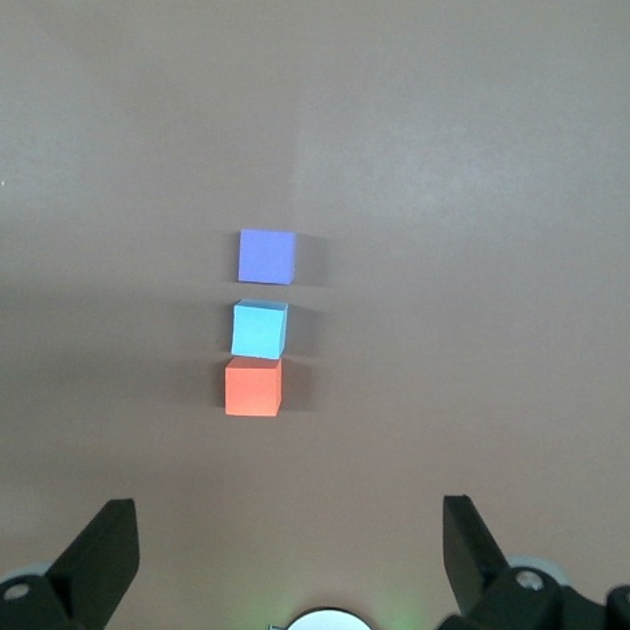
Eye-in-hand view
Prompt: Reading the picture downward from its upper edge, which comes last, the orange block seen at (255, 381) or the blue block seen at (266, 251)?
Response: the orange block

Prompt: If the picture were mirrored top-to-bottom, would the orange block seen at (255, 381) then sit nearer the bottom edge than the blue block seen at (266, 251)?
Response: no

